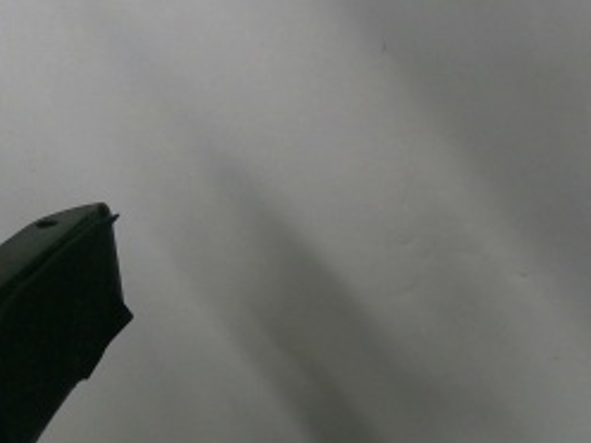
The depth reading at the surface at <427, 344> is 13.6 centimetres.
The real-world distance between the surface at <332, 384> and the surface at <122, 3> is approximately 11.4 centimetres.
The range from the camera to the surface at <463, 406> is 13.6 centimetres.
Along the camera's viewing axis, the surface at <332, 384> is 13.9 centimetres out.
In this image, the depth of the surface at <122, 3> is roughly 13.6 centimetres.
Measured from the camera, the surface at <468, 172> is 13.3 centimetres away.
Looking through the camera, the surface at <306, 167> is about 13.6 centimetres away.
